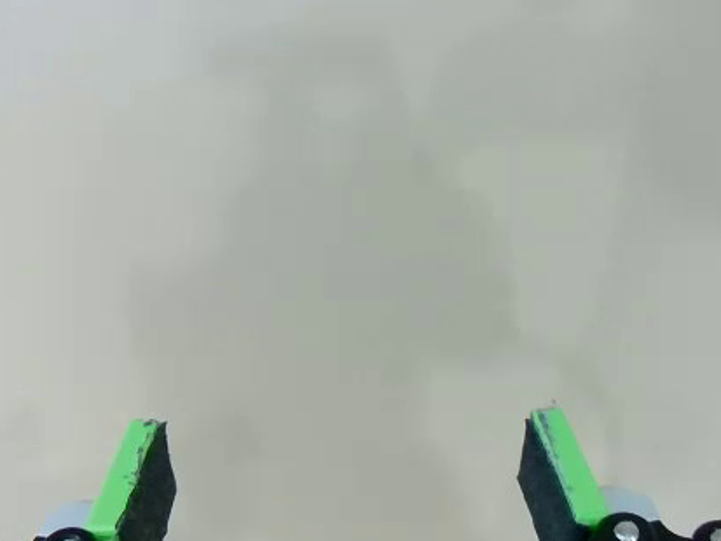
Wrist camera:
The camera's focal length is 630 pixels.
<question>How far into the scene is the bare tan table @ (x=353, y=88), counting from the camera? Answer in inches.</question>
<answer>10.5 inches.</answer>
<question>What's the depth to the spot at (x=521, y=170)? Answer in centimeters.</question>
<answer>25.6 centimeters.</answer>
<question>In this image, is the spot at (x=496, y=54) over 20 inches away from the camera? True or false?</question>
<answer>False.</answer>
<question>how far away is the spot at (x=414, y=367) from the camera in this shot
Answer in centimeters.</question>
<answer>25.3 centimeters.</answer>
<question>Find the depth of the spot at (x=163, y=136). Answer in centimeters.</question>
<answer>27.1 centimeters.</answer>
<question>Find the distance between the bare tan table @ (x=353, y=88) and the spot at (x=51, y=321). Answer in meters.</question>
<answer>0.173 meters.</answer>
